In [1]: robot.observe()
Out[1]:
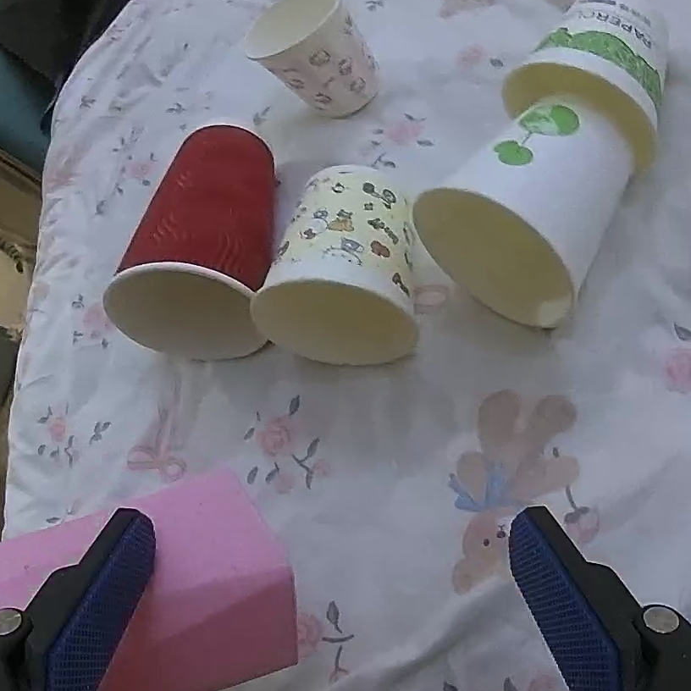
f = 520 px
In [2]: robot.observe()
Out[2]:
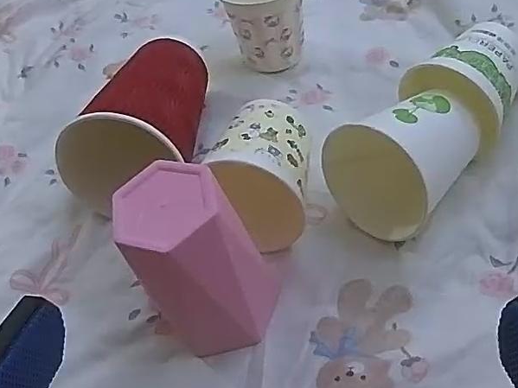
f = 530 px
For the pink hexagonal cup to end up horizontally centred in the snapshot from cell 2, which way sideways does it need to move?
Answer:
Right.
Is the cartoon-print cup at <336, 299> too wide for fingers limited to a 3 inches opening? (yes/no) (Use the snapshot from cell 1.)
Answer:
No.
